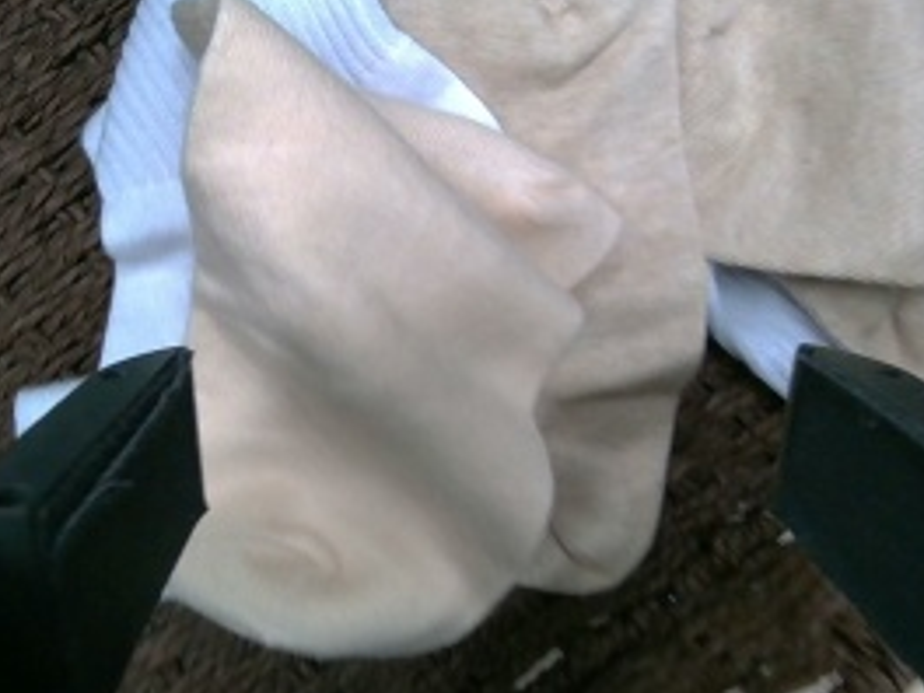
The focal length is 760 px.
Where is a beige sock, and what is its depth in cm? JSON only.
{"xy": [393, 257], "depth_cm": 12.8}
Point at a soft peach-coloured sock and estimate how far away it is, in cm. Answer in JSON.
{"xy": [866, 197], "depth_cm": 16.1}
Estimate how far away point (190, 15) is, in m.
0.128
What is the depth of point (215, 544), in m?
0.156
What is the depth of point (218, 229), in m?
0.123
